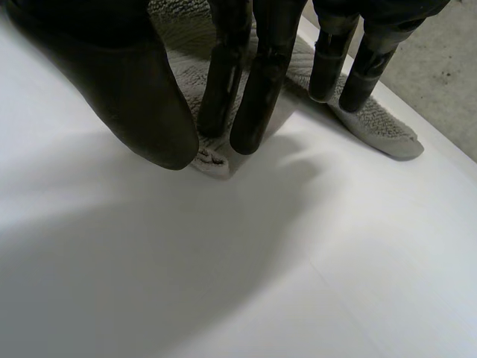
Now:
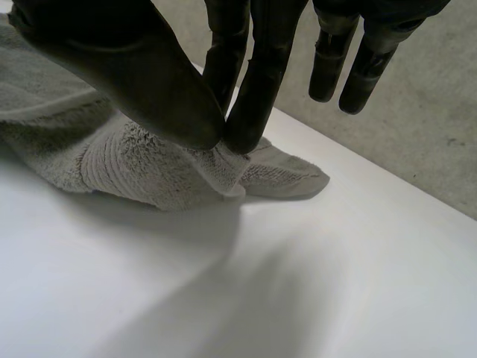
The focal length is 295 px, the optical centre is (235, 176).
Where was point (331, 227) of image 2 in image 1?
[414, 207]
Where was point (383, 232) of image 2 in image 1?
[471, 228]
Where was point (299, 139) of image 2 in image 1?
[381, 100]
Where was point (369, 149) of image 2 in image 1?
[458, 131]
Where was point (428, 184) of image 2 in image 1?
out of view
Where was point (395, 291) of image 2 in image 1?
out of view
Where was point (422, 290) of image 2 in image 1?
out of view
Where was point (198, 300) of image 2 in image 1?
[257, 254]
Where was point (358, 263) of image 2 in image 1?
[440, 257]
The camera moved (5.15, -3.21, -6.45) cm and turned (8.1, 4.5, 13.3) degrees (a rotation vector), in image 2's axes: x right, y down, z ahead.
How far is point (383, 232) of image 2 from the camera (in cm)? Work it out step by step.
In image 1: (471, 228)
Lens distortion: small
With the camera's turn undone = (471, 228) rotated by (-8.1, -4.5, -13.3) degrees = (450, 216)
Parallax in x = 450 - 383 = 67 px
Pixels from centre = 450 - 235 = 215 px
Depth = (focal length * move right - pixels from centre * move ahead) / parallax = (295 * 5.15 - 215 * (-6.45)) / 67 = (1519.25 - (-1386.75)) / 67 = 2906 / 67 = 43.4 cm
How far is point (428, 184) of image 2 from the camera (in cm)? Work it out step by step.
In image 1: out of view, so can't triangulate
Depth ~ 58.0 cm
